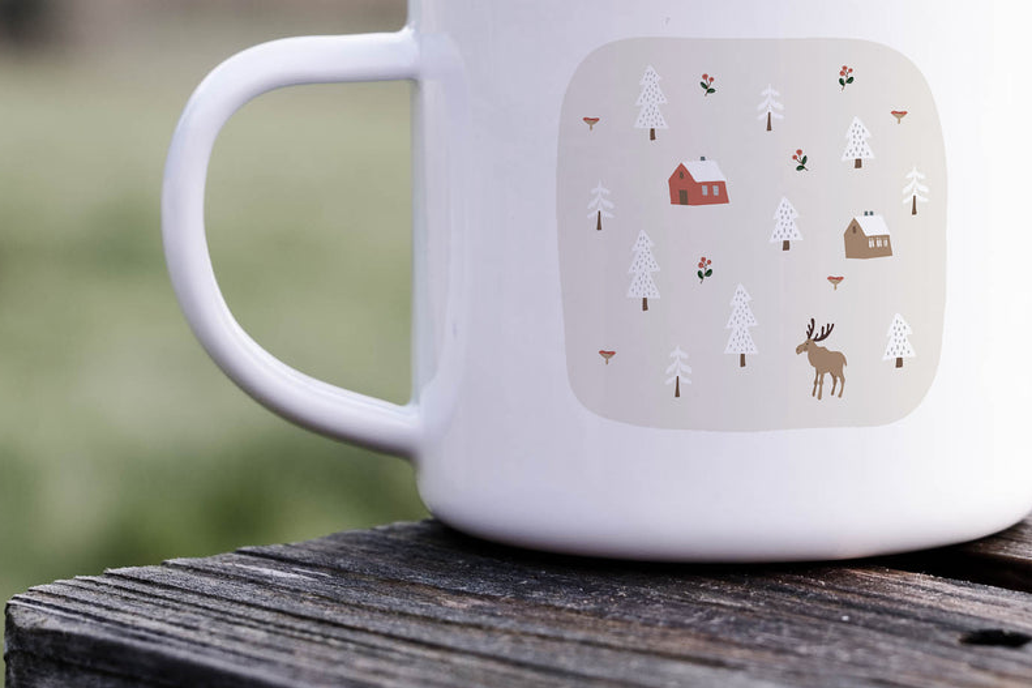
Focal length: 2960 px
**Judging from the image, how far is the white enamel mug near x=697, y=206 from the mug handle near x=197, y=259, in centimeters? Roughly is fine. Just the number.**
7

